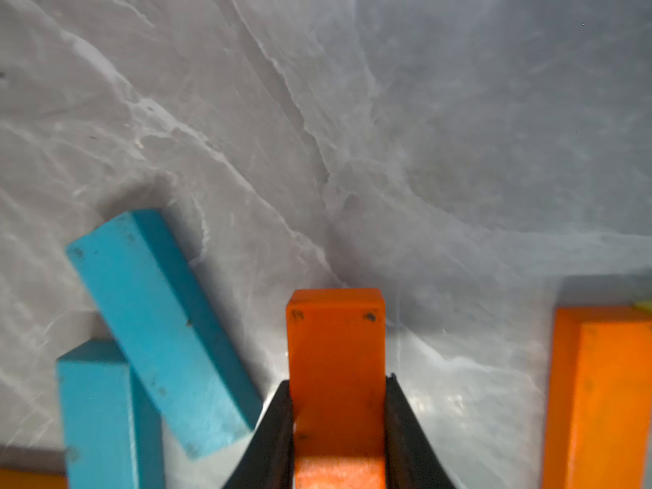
Operator: Need depth of the orange block at column 335, row 339 from the camera.
A: 3.3 in
B: 5.2 in
Robot: A
Operator: Now find how far the orange block at column 335, row 339 is from the point at column 165, row 193.
A: 6.0 in
B: 3.4 in
C: 10.3 in
Robot: B
Operator: How far are the point at column 472, row 192 and the point at column 210, row 95 from each other?
A: 4.2 in
B: 9.3 in
Robot: A
Operator: How far into the scene is the point at column 636, row 69, counting from the camera?
A: 3.6 in
B: 2.5 in
Robot: A
Operator: What depth would a depth sensor at the camera report for the point at column 336, row 452?
A: 2.0 in
B: 5.9 in
C: 1.1 in
D: 3.4 in
Robot: D
Operator: Which is closer: the point at column 165, row 193, the point at column 333, row 408?
A: the point at column 165, row 193
B: the point at column 333, row 408
Robot: B
Operator: What depth does the camera see the point at column 210, row 95 at?
A: 4.2 in
B: 6.0 in
C: 3.0 in
Robot: A
Operator: How distant is the point at column 636, row 69 from the point at column 333, row 408?
A: 6.1 in
B: 3.0 in
Robot: A
